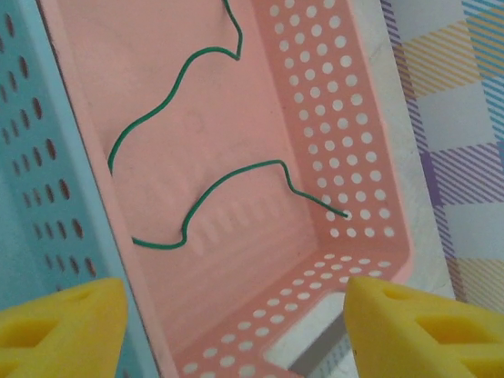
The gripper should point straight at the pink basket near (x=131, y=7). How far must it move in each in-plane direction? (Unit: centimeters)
6.5 cm to the left, then 6.1 cm up

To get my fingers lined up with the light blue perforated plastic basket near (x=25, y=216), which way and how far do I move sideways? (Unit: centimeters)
9.8 cm to the left

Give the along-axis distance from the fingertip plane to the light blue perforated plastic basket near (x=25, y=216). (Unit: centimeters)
about 7.1 cm

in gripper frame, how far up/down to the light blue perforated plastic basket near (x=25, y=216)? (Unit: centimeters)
2.4 cm down

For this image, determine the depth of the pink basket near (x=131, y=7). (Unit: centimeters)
about 22.8 cm

